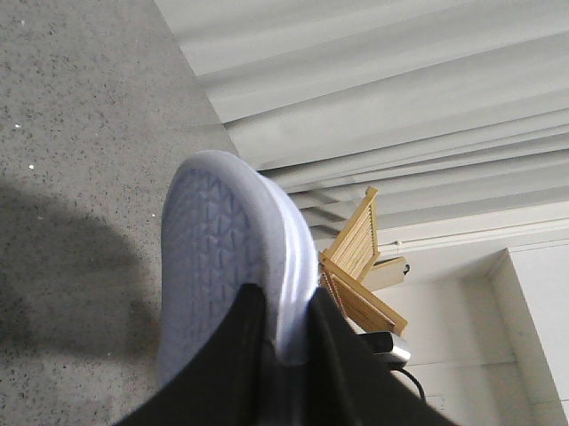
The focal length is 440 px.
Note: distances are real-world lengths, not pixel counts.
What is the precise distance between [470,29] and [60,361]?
27.85 inches

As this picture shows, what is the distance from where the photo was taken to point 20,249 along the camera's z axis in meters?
0.28

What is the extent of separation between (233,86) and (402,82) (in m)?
0.30

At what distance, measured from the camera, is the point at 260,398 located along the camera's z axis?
0.309ft

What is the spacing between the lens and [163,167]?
52.1 cm

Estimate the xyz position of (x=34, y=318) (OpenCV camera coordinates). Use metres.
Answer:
(-0.161, 0.079, 0.284)

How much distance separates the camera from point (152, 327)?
1.432 feet

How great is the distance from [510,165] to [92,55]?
1.03 metres

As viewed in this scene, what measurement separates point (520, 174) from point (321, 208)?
53.3cm

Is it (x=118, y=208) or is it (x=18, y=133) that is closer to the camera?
(x=18, y=133)

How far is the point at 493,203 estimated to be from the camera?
131.1cm

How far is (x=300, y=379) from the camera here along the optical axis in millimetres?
97

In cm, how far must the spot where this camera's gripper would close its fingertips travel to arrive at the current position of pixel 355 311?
106.3

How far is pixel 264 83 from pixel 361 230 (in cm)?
52.7

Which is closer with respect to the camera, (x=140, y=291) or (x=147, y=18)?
(x=140, y=291)

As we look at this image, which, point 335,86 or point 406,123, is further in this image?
point 406,123

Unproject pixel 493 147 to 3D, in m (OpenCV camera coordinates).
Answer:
(0.487, -0.112, 1.029)

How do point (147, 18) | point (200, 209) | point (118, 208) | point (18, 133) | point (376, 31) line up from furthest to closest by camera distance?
point (376, 31) > point (147, 18) > point (118, 208) > point (18, 133) > point (200, 209)

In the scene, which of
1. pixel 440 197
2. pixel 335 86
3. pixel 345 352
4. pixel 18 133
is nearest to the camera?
pixel 345 352

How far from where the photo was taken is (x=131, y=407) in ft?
1.24

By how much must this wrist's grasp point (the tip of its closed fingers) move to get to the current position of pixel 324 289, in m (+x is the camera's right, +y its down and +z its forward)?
(0.010, -0.009, -0.004)

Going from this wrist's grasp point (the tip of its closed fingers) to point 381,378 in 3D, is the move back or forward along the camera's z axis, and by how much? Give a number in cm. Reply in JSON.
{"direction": "back", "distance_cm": 4.2}

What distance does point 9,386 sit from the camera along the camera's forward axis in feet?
0.84

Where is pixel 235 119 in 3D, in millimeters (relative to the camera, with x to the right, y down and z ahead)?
(-95, -146, 837)

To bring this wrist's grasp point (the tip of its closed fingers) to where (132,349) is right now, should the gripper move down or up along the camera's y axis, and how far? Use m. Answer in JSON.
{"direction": "down", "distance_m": 0.105}

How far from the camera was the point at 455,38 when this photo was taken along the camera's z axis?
28.08 inches

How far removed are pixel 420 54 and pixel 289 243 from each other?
704 millimetres
